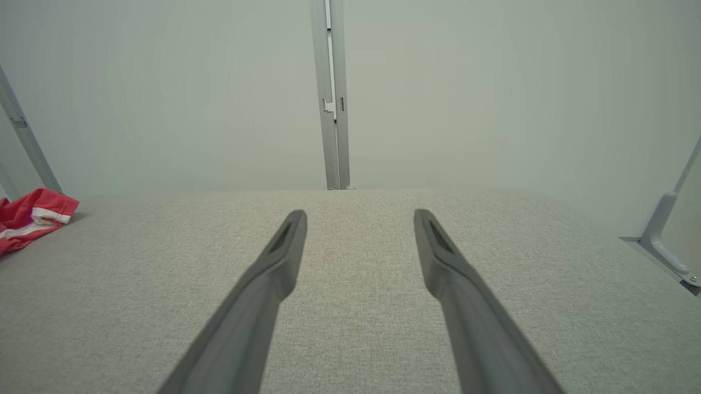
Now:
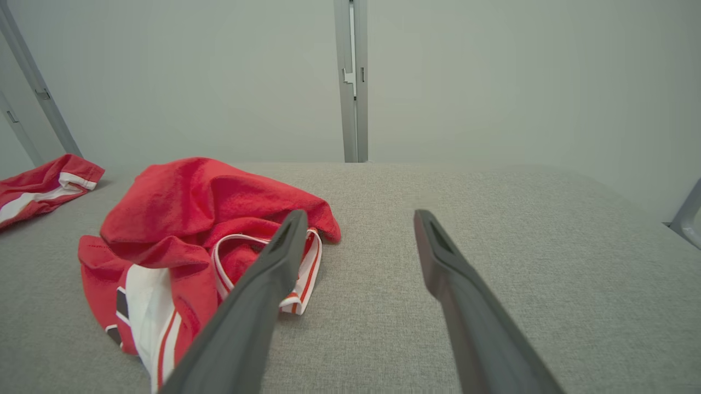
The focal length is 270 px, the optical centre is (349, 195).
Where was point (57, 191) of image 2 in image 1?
[30, 226]
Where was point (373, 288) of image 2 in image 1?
[348, 321]
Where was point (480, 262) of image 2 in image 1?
hidden
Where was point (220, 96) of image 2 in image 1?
[202, 124]
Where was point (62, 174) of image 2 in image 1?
[35, 209]
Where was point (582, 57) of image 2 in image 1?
[545, 87]
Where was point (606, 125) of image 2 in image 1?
[572, 148]
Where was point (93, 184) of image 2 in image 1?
[67, 217]
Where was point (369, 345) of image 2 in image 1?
[343, 381]
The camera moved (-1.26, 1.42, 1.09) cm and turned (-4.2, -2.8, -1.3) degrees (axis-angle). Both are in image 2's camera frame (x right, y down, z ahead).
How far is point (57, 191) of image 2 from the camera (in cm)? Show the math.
Match in image 1: (30, 226)
Lens distortion: too large to triangulate
Estimated depth ≈ 41.8 cm
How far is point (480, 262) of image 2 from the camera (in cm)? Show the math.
Match in image 1: hidden, so can't triangulate
Estimated depth ≈ 27.0 cm
